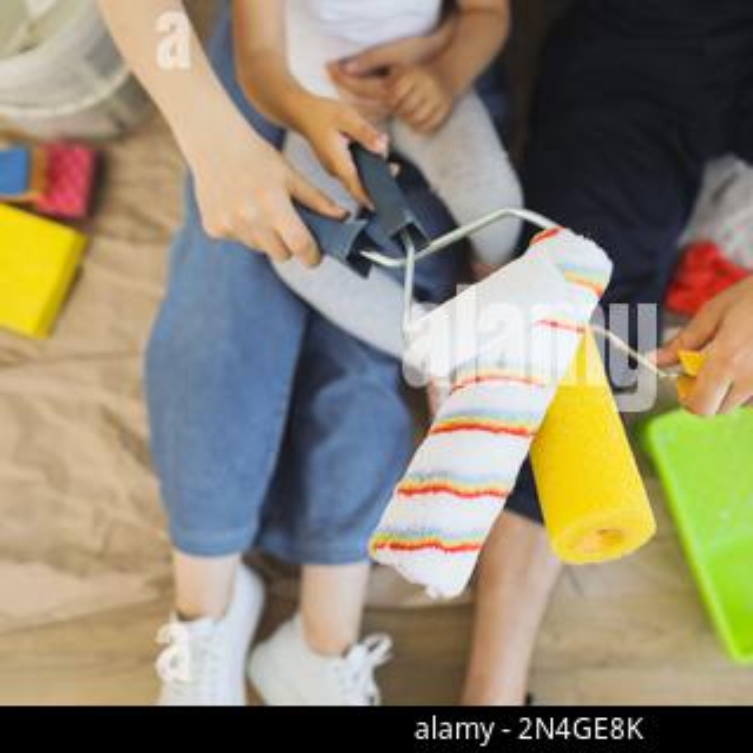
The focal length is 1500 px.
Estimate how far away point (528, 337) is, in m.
1.03
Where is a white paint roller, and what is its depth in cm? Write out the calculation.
Location: (488, 316)
Edge pixels: (405, 363), (561, 274)
Size in pixels = sqrt((561 - 405)^2 + (363 - 274)^2) = 180 px
Physical size ≈ 12.4 cm
Distance from the camera = focal length * physical size / size in pixels = 1500 * 12.4 / 180 = 103.3 cm
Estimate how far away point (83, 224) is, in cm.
167.2
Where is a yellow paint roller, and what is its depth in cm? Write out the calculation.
Location: (589, 469)
Edge pixels: (584, 337), (601, 561)
Size in pixels = sqrt((601 - 584)^2 + (561 - 337)^2) = 225 px
Physical size ≈ 15.7 cm
Distance from the camera = focal length * physical size / size in pixels = 1500 * 15.7 / 225 = 104.7 cm
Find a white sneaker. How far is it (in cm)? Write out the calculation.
Location: (316, 671)
Edge pixels: (250, 669), (382, 664)
Size in pixels = sqrt((382 - 250)^2 + (669 - 664)^2) = 132 px
Physical size ≈ 13.6 cm
Distance from the camera = focal length * physical size / size in pixels = 1500 * 13.6 / 132 = 154.5 cm
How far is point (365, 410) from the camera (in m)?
1.49
